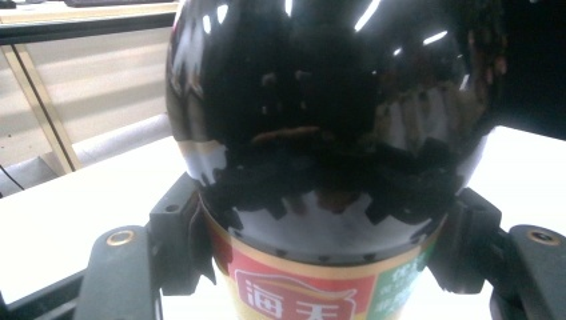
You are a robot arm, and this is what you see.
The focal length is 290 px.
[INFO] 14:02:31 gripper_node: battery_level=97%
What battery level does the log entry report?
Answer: The log entry reports a battery level of 97%.
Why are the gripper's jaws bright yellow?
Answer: They are black, not yellow.
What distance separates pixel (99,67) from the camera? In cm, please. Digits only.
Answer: 119.1
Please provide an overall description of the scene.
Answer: A glossy, dark bottle with a colourful label stands between the two black jaws of a gripper, filling much of the view. Beneath and behind it is a bright white surface. Pale panels and a wooden strip are visible in the background on the left.
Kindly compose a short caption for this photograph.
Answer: A robotic gripper closes around a shiny dark bottle above a white surface.
